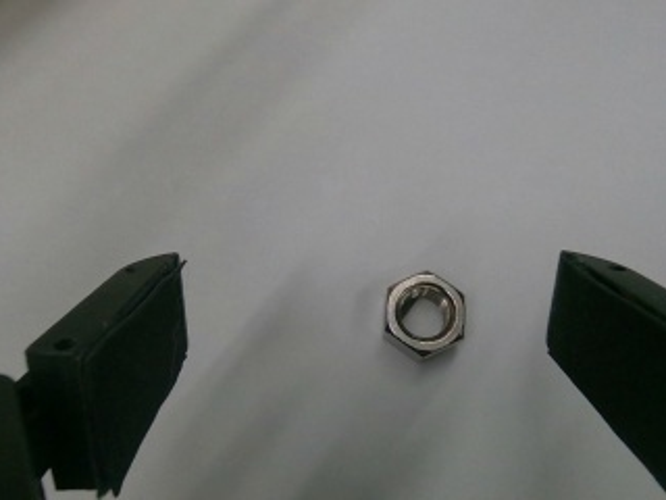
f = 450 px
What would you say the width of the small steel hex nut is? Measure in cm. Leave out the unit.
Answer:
2.0
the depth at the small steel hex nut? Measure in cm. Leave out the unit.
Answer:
12.6
